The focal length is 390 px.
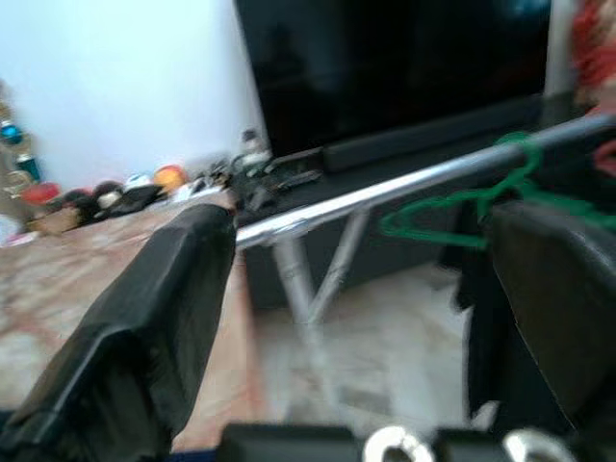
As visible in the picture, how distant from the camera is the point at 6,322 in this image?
48.9 cm

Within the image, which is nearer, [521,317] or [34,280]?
[521,317]

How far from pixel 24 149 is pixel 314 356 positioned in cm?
121.5

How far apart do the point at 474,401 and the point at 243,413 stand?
2.349ft

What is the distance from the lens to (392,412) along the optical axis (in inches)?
43.02

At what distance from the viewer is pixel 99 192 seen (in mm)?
1296

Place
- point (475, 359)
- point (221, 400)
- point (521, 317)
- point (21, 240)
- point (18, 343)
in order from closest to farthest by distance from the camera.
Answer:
point (521, 317)
point (221, 400)
point (18, 343)
point (475, 359)
point (21, 240)

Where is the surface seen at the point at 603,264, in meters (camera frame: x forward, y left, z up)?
(0.065, -0.050, -0.006)

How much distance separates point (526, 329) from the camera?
0.282ft

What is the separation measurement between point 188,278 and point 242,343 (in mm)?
322

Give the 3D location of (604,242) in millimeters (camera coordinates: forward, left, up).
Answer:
(70, -53, -3)

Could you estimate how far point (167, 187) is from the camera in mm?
1268

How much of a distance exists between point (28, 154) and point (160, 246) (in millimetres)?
1479

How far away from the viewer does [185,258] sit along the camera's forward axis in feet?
0.232

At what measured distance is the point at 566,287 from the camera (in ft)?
0.234

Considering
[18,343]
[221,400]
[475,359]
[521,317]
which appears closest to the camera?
[521,317]

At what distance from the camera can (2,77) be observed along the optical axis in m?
1.158

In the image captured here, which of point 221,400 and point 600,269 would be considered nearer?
point 600,269

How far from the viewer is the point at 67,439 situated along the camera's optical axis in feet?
0.176

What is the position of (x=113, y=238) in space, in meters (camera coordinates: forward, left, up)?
(0.679, 0.343, -0.019)

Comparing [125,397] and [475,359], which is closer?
[125,397]

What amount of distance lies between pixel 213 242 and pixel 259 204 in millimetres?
1018

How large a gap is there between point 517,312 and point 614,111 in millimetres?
487
